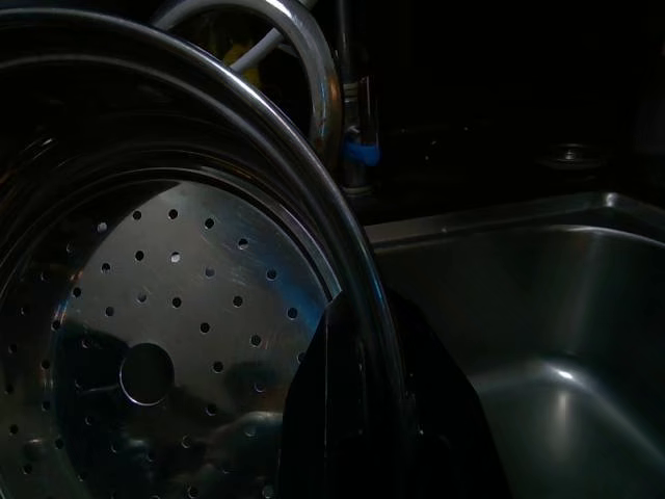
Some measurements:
Report the depth value at the point at (94, 317). (in inches)
6.0
What is the direct line distance between the point at (588, 261) and the point at (29, 177)? (in inches)
16.8
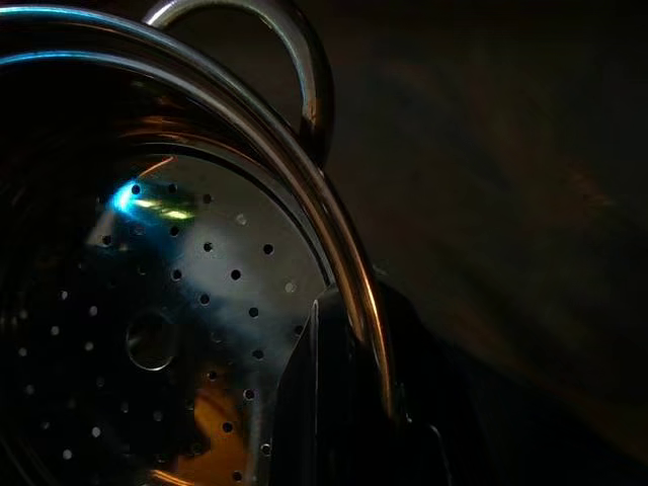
Report the depth value at the point at (154, 368). (in inches)
7.2
What is the direct line distance between the point at (328, 74) and the point at (322, 340)? (in inches)
2.6
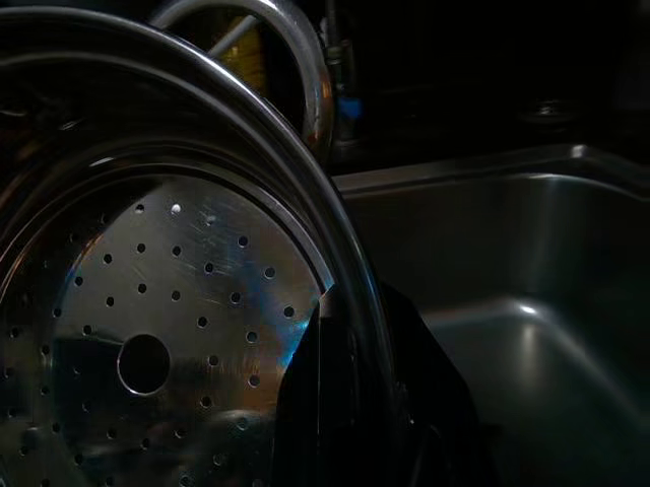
Report the depth value at the point at (627, 167). (in inches)
15.3
What is the direct line distance between the point at (627, 167) and the point at (19, 353)? (in inches)
18.7
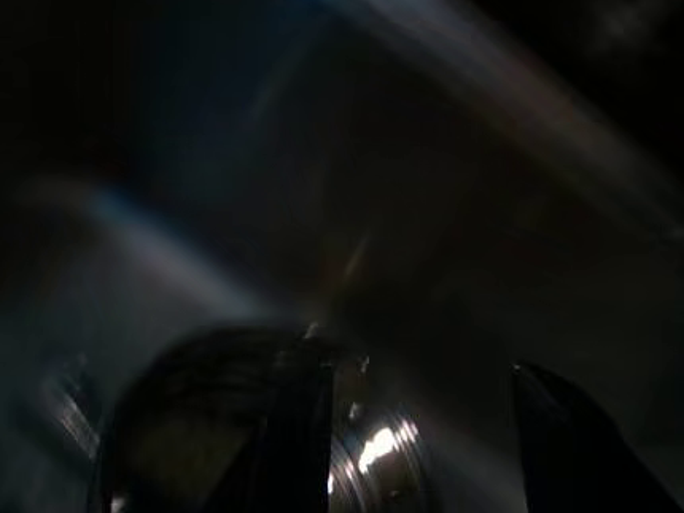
Report the depth value at the point at (75, 347). (in inches)
12.3
What is the direct line distance between the point at (403, 351) and the point at (317, 426)? (in inches)
9.9
